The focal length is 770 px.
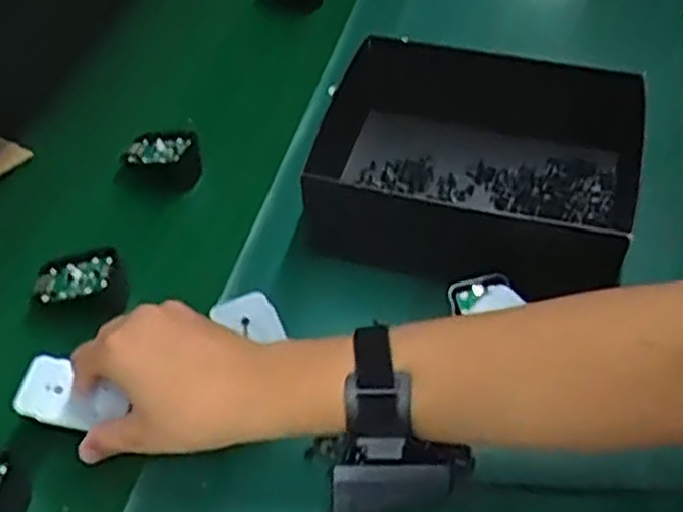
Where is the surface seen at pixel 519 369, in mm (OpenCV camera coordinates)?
(92, 59, 396)

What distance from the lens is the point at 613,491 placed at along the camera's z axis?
18.02 inches

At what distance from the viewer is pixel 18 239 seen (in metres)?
0.767

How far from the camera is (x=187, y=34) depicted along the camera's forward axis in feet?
4.547

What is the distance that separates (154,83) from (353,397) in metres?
1.170

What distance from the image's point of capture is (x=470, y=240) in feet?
1.822

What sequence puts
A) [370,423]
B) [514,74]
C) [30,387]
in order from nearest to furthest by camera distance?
[370,423] → [30,387] → [514,74]

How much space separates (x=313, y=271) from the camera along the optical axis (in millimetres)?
600

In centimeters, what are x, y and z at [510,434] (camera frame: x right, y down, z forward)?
(9.0, 9.6, 41.0)

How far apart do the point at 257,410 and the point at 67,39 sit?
3.961ft

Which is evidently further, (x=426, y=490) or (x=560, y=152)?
(x=560, y=152)

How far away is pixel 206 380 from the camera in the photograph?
1.449 ft

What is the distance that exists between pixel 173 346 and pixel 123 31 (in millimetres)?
1128

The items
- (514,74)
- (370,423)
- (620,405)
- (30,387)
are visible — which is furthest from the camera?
(514,74)

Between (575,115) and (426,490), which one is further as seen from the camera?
(575,115)

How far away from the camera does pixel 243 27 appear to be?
1311 mm

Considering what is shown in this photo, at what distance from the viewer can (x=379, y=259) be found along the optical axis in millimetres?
595

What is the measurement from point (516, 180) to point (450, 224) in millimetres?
140

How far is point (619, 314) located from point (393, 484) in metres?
0.155

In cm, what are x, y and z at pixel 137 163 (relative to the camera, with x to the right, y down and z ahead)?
(-17.8, -8.0, 67.1)

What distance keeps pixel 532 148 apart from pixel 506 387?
0.357 m

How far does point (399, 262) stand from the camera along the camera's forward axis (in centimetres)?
59.3

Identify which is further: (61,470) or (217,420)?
(61,470)
